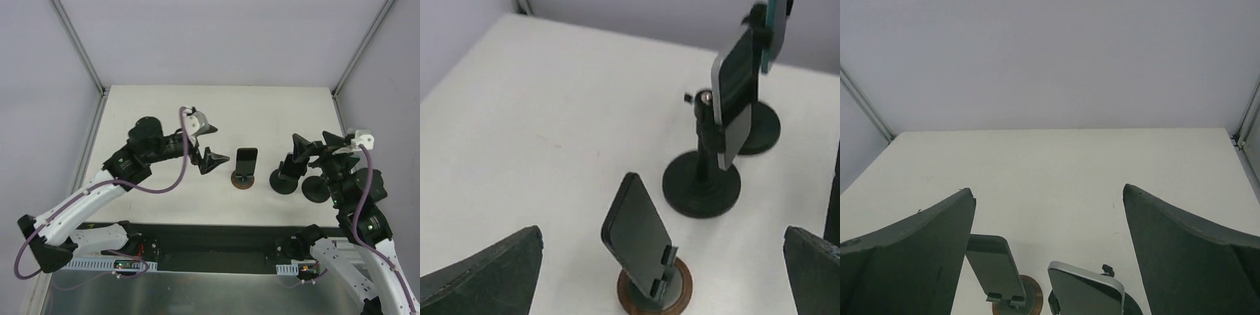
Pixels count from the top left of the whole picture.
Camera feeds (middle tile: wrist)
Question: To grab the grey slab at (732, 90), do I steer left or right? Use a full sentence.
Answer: Compared with the jaws, the grey slab at (732, 90) is off to the right.

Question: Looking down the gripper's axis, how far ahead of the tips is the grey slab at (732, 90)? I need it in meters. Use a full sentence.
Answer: The forward offset of the grey slab at (732, 90) from the gripper's fingertips along the gripper's pointing direction is 0.237m.

